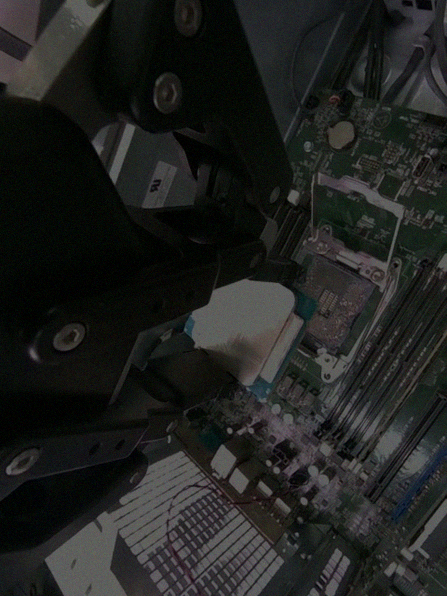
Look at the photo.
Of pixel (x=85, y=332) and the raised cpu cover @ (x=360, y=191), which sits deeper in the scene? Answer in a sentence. Out of pixel (x=85, y=332) and the raised cpu cover @ (x=360, y=191), the one further from the camera is the raised cpu cover @ (x=360, y=191).
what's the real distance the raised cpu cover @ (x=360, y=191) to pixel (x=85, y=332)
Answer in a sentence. The direct distance between the raised cpu cover @ (x=360, y=191) and pixel (x=85, y=332) works out to 198 millimeters.
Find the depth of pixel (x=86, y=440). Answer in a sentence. From the lens, pixel (x=86, y=440) is about 78 millimeters away.
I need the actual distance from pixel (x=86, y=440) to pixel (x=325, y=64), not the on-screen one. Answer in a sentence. Pixel (x=86, y=440) and pixel (x=325, y=64) sit about 309 millimeters from each other.
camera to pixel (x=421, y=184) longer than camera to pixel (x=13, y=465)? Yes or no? Yes
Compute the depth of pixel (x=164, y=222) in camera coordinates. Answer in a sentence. The depth of pixel (x=164, y=222) is 105 millimeters.
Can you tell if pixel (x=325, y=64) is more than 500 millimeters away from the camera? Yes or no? No
